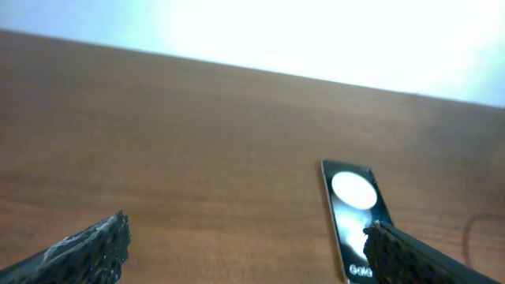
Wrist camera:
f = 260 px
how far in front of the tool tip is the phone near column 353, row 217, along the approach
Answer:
~0.149 m
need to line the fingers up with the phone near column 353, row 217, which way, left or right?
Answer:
Right
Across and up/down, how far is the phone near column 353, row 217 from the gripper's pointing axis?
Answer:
0.112 m right, then 0.128 m down
